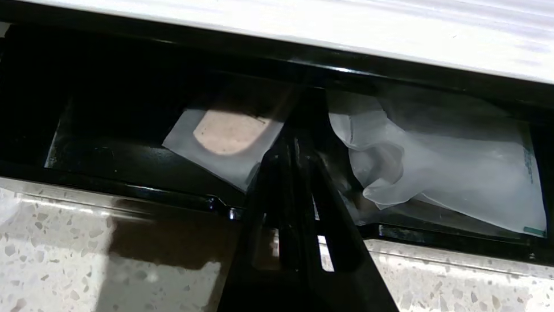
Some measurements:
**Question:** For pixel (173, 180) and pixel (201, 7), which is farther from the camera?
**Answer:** Pixel (173, 180)

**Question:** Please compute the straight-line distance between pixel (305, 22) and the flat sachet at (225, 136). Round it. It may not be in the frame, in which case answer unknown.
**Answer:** 5 cm

